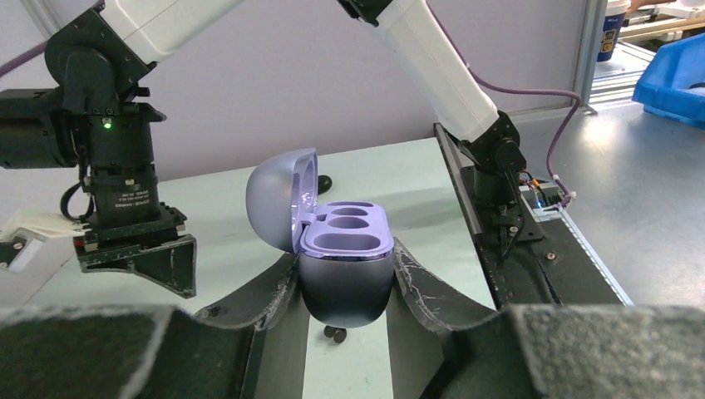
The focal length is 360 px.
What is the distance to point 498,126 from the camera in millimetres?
434

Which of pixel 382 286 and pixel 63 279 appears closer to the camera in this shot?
pixel 382 286

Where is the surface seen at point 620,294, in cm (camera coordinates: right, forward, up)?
(28.1, 37.5, -10.1)

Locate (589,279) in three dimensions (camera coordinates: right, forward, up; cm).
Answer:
(26.2, 39.7, -8.9)

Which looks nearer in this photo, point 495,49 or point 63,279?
point 63,279

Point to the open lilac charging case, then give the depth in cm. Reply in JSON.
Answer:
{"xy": [342, 249], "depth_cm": 9.8}

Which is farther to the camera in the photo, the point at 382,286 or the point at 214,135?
the point at 214,135

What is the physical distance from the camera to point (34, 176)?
635 mm

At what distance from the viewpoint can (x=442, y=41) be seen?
0.365 meters

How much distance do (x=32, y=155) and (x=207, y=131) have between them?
1.728 ft

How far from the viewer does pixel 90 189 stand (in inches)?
13.34

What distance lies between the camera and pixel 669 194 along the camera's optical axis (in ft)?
1.590

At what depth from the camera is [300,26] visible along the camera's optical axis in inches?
27.35

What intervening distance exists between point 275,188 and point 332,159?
0.668m

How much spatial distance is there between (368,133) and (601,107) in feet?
1.578

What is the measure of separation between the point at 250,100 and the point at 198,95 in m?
0.115

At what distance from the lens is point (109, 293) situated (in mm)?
551

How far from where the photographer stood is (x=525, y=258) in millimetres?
440
